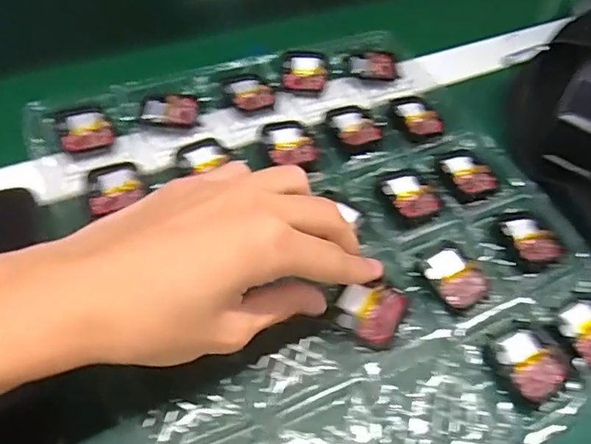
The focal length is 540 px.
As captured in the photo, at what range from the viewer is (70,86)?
1.565ft

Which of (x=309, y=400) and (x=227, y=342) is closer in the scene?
(x=227, y=342)

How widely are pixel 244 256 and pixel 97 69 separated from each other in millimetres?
334

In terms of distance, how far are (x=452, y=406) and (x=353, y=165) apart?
0.176 metres

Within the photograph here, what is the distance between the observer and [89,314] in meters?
0.206

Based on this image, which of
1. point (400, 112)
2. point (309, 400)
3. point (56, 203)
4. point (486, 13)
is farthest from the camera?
point (486, 13)

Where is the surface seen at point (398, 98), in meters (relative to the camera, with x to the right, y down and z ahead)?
(0.084, -0.101, 0.441)

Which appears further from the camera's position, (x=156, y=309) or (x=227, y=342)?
(x=227, y=342)

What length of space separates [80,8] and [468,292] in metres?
0.664

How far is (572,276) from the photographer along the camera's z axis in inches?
14.10

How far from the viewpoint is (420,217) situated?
369 millimetres

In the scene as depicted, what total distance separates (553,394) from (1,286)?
290mm

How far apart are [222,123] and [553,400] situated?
283mm

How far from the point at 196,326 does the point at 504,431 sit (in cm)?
18.0

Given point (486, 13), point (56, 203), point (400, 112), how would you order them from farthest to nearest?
point (486, 13)
point (400, 112)
point (56, 203)

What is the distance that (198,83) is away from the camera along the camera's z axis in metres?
0.425

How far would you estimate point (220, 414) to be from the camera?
0.279 m

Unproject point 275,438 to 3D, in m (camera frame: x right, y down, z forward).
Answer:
(-0.010, 0.110, 0.274)

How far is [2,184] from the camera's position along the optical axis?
337mm

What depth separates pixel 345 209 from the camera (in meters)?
0.363

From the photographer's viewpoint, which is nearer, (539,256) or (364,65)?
(539,256)

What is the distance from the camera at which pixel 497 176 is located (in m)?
0.396

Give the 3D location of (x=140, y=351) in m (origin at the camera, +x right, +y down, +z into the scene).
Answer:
(-0.062, 0.052, 0.218)
